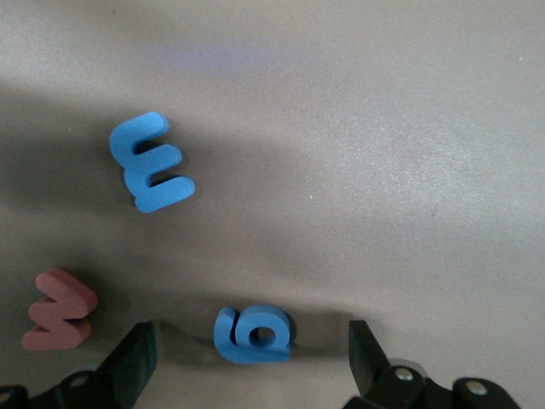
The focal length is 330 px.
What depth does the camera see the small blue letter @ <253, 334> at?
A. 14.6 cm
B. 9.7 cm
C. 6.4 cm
A
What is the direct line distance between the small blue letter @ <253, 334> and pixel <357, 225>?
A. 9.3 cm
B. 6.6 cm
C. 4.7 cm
B
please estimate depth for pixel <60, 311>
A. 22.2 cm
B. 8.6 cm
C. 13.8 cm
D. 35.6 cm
C
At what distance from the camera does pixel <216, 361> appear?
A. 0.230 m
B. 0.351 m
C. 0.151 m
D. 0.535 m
C
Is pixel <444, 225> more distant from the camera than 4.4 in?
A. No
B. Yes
B
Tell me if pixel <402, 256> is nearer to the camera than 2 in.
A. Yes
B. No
B
